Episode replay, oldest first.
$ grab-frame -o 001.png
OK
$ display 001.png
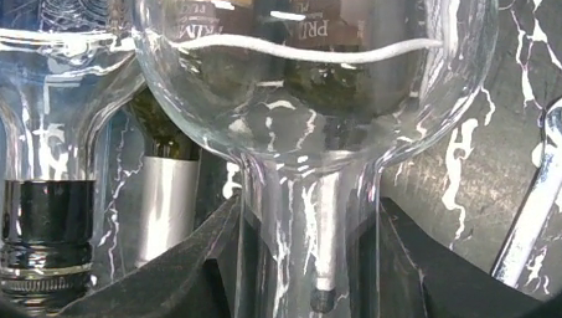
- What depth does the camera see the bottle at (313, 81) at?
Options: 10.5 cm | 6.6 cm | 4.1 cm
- 10.5 cm
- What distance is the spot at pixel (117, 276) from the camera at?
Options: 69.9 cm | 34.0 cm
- 34.0 cm
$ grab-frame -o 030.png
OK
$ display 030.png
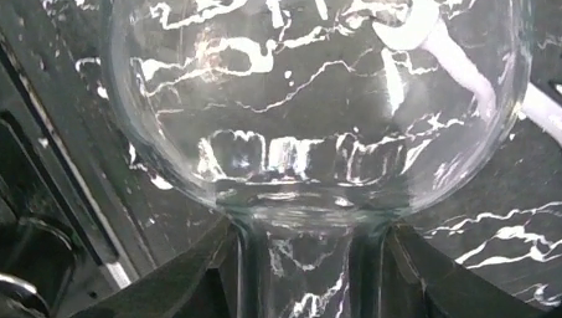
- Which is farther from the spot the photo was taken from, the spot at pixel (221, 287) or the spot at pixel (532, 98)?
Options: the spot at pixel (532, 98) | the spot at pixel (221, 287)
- the spot at pixel (532, 98)
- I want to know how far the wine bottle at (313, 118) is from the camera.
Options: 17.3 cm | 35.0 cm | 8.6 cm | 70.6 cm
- 8.6 cm
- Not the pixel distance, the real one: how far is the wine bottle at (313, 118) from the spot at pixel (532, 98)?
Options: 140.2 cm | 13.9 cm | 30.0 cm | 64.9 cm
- 30.0 cm
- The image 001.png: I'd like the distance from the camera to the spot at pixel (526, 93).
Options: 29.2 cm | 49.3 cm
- 29.2 cm
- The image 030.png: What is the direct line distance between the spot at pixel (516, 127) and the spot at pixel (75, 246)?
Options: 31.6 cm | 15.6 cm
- 31.6 cm
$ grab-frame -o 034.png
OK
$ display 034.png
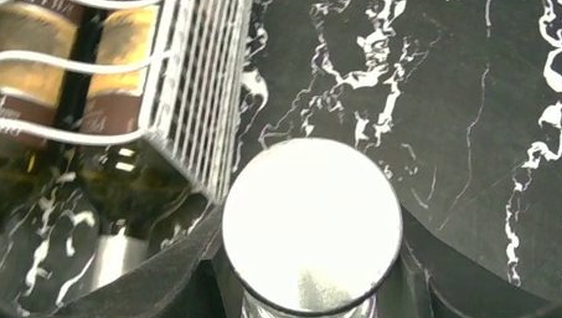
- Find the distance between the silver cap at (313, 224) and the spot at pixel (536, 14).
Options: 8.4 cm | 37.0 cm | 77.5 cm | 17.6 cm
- 37.0 cm
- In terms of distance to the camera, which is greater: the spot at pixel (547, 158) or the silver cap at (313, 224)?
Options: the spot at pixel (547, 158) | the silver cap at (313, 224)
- the spot at pixel (547, 158)
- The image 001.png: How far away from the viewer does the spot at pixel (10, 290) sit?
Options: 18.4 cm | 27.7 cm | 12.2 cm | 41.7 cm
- 18.4 cm
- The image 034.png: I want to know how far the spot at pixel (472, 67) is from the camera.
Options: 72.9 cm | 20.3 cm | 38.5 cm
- 38.5 cm
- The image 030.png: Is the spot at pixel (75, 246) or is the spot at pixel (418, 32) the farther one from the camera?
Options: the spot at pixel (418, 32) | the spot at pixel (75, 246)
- the spot at pixel (75, 246)
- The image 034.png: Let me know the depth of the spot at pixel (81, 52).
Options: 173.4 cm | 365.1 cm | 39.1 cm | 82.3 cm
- 39.1 cm
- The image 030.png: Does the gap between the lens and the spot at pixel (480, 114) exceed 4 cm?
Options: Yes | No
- Yes
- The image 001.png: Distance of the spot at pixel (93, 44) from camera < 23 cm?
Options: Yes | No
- Yes
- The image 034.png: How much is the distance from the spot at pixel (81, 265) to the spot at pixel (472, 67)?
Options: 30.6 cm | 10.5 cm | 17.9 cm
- 30.6 cm
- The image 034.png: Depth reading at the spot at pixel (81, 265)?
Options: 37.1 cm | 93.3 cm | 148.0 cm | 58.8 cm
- 37.1 cm
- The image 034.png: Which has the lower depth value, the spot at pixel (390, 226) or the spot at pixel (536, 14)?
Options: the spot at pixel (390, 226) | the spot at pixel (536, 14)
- the spot at pixel (390, 226)
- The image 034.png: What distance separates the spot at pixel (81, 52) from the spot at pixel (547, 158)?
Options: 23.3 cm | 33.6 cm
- 33.6 cm
